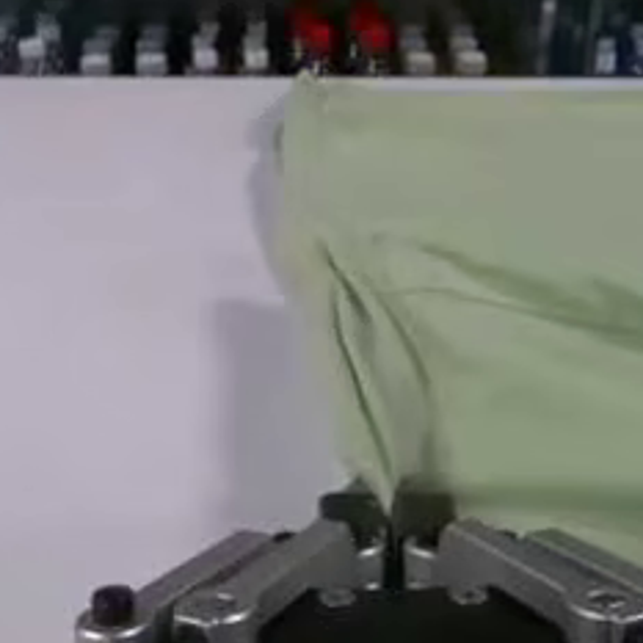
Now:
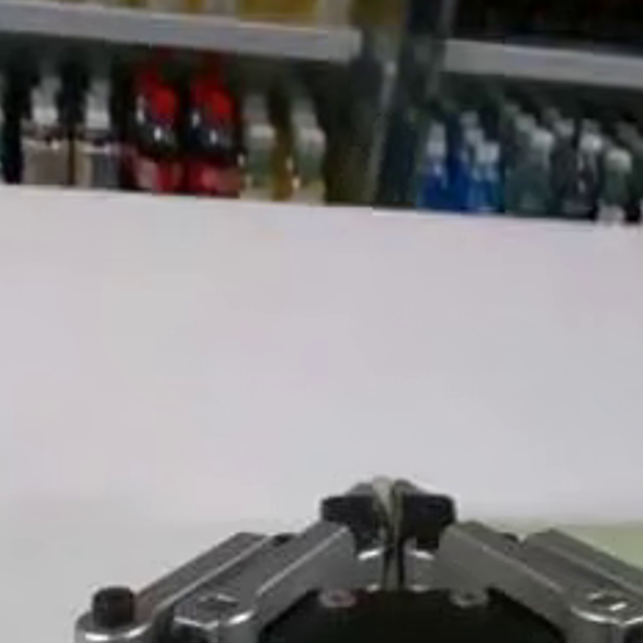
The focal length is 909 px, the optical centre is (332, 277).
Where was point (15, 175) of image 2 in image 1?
hidden
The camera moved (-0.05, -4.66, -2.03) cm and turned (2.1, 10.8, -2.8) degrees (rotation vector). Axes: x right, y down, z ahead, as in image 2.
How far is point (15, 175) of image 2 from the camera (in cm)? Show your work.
In image 1: hidden, so can't triangulate
Depth: about 122.7 cm
